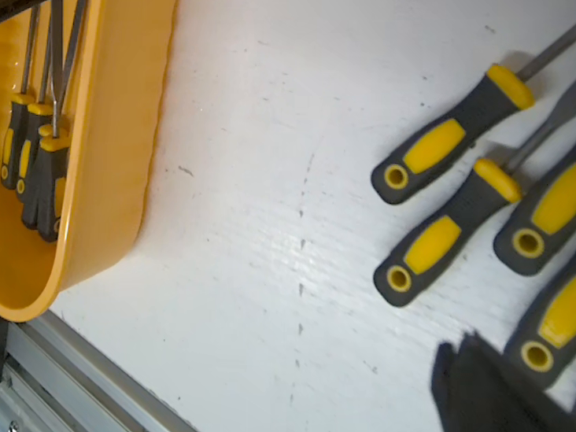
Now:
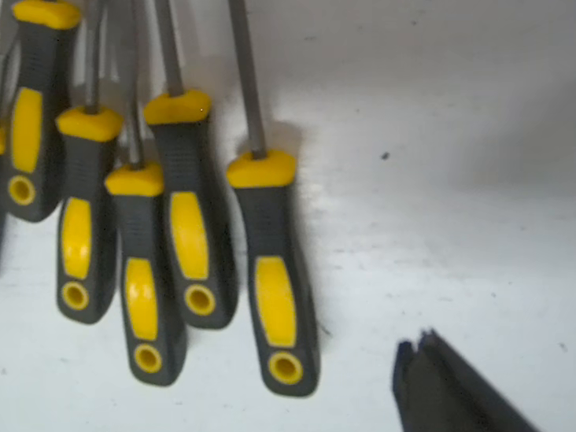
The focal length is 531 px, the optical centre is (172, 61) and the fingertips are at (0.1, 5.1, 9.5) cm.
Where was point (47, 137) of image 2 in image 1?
out of view
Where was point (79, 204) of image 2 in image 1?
out of view
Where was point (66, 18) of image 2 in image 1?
out of view
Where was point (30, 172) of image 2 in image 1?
[547, 233]
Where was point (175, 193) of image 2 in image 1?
out of view
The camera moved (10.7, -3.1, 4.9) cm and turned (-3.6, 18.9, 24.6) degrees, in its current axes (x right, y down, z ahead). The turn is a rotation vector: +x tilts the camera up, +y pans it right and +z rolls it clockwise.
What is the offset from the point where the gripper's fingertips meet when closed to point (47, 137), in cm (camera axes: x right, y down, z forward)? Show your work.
Same point in image 1: out of view, so can't triangulate
Depth: about 14.7 cm
Right of the camera = (x - centre x) * depth / focal length = (47 - 172) * 14.7 / 531 = -3.5 cm
Down from the camera = (y - centre y) * depth / focal length = (137 - 61) * 14.7 / 531 = 2.1 cm
Offset = (right, down, depth) - fingertips = (-3.5, 2.1, 14.7) - (0.1, 5.1, 9.5) = (-3.6, -3.0, 5.2) cm
Between the fingers? no
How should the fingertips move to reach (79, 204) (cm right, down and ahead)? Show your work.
Same point in image 1: out of view, so can't triangulate
Depth: about 14.8 cm
Right of the camera: about -2.6 cm
Down from the camera: about 3.7 cm
Offset = (right, down, depth) - fingertips = (-2.6, 3.7, 14.8) - (0.1, 5.1, 9.5) = (-2.7, -1.4, 5.3) cm
Between the fingers? no
